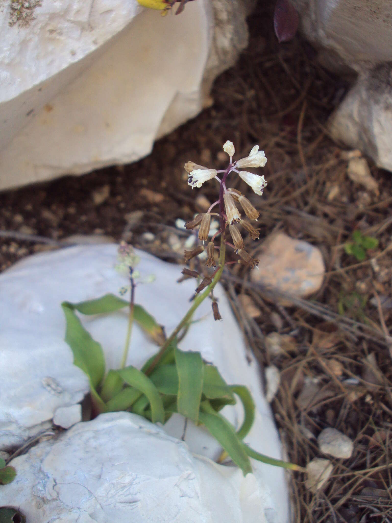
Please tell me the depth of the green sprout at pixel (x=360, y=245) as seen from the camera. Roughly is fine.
About 35 cm.

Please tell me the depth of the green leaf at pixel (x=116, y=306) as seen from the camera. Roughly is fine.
About 29 cm.

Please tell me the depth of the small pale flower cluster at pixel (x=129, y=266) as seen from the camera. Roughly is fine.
About 28 cm.

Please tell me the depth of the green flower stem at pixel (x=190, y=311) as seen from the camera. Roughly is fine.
About 24 cm.

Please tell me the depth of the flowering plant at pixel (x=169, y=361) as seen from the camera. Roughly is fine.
About 28 cm.

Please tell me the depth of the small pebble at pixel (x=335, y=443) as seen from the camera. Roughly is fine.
About 29 cm.

